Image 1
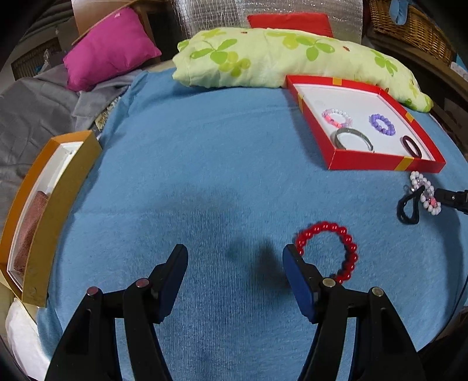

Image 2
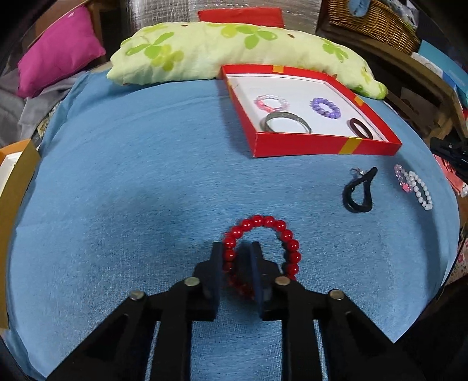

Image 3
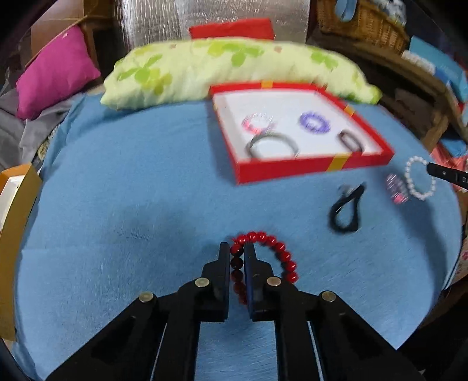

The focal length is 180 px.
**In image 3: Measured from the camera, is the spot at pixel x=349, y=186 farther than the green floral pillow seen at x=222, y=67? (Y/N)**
N.

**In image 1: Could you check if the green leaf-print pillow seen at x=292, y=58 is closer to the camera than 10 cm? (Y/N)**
N.

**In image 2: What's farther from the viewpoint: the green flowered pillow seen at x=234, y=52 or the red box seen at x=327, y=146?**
green flowered pillow

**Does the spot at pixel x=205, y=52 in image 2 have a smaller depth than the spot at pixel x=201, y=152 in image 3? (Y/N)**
N.

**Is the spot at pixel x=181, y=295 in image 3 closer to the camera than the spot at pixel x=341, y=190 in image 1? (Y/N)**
Y.

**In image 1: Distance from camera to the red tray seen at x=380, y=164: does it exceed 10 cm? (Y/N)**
Y.

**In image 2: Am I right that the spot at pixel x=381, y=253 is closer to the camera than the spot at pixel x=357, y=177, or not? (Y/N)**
Y.

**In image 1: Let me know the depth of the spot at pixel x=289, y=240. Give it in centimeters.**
15.2

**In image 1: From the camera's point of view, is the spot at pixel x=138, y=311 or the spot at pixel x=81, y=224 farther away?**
spot at pixel x=81, y=224

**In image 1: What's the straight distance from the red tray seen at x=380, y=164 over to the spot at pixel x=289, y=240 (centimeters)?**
15.8

